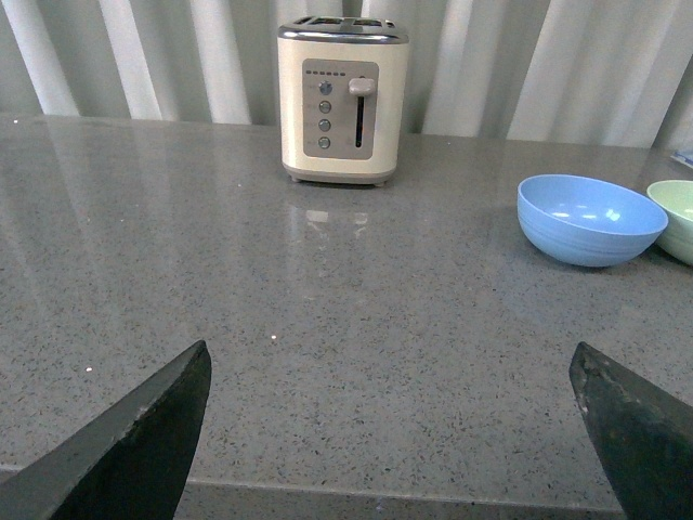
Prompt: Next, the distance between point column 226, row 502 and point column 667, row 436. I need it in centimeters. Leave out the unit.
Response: 21.0

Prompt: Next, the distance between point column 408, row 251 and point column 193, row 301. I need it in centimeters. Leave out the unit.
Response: 20.6

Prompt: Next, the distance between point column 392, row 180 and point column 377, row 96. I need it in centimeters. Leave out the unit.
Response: 13.4

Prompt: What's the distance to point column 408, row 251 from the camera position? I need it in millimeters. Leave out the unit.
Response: 428

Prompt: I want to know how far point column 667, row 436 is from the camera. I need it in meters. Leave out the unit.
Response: 0.074

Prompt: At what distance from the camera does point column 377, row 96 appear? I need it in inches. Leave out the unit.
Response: 18.9

